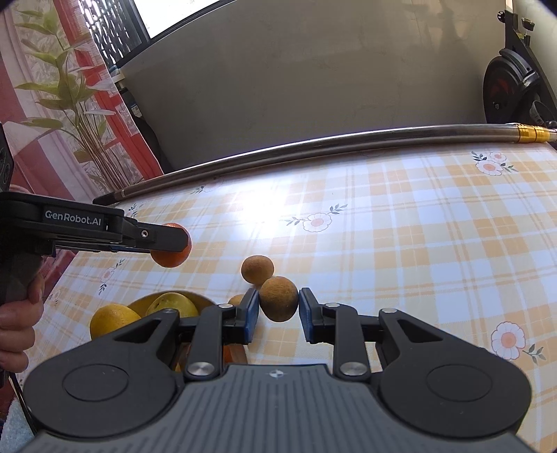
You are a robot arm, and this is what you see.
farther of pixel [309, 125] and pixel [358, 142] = Pixel [309, 125].
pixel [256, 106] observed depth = 131.0 cm.
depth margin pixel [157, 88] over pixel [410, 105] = 22.0 cm.
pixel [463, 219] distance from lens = 20.5 cm.
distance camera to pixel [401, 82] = 102.6 cm.
